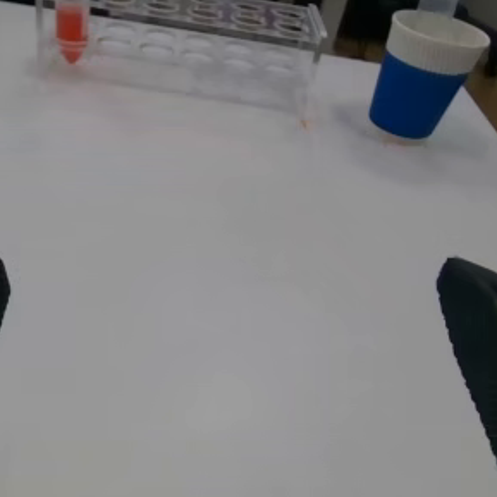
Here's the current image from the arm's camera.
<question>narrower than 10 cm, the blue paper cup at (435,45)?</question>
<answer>yep</answer>
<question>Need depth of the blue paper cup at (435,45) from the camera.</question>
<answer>Somewhere near 43.1 cm.</answer>
